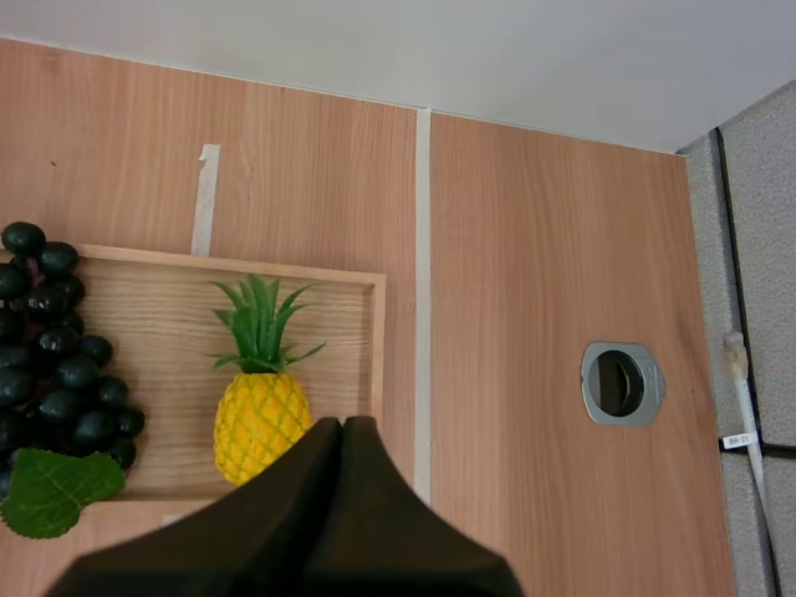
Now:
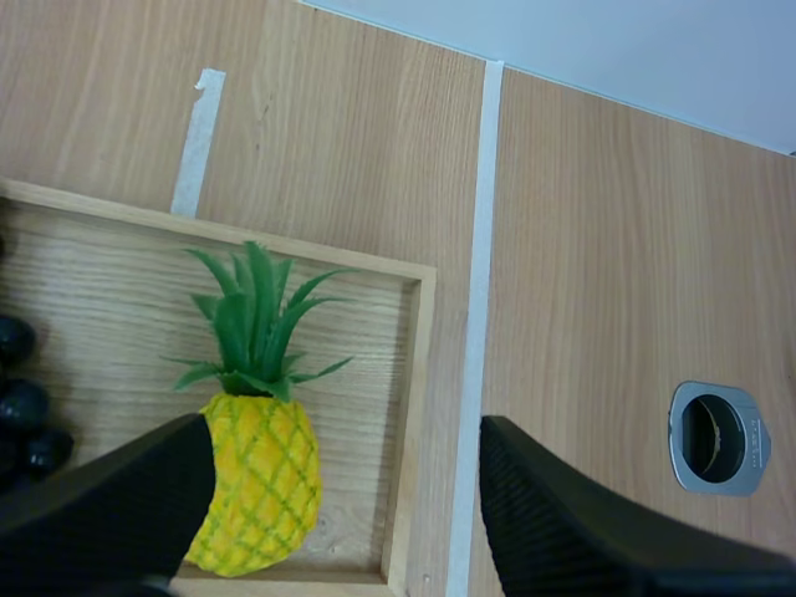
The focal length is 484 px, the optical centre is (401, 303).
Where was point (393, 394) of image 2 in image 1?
[362, 368]
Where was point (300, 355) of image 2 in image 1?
[292, 345]
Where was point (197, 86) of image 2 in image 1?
[200, 158]
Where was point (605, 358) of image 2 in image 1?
[526, 330]
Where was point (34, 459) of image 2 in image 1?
[122, 427]
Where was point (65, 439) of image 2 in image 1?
[139, 415]
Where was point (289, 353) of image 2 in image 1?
[284, 345]
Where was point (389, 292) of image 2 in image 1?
[353, 295]
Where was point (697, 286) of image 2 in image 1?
[599, 267]
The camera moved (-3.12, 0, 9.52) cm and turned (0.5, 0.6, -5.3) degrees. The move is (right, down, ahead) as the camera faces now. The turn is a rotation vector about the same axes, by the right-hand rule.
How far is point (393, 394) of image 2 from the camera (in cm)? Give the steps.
Same point in image 1: (362, 368)
Lens distortion: small
Corrected for the turn = (362, 368) rotated by (-0.5, -0.6, 5.3) degrees = (351, 368)
Shift in x = 351 - 393 = -42 px
Pixels from centre = 351 - 401 = -50 px
Depth = (focal length · move right - pixels from centre · move ahead) / shift = (484 · (-3.12) - (-50) · 9.52) / (-42) = (-1510.08 - (-476)) / (-42) = -1034.08 / (-42) = 24.6 cm
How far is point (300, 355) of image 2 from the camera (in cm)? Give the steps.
Same point in image 1: (292, 345)
Lens distortion: small
Corrected for the turn = (292, 345) rotated by (-0.5, -0.6, 5.3) degrees = (283, 339)
Shift in x = 283 - 300 = -17 px
Pixels from centre = 283 - 401 = -118 px
Depth = (focal length · move right - pixels from centre · move ahead) / shift = (484 · (-3.12) - (-118) · 9.52) / (-17) = (-1510.08 - (-1123.36)) / (-17) = -386.72 / (-17) = 22.7 cm
